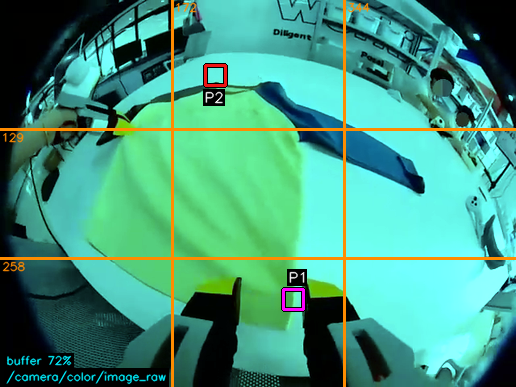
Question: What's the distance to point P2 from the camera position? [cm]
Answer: 41.2 cm.

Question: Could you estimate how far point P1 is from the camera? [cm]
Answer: 12.6 cm.

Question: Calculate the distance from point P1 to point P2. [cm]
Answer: 59.4 cm.

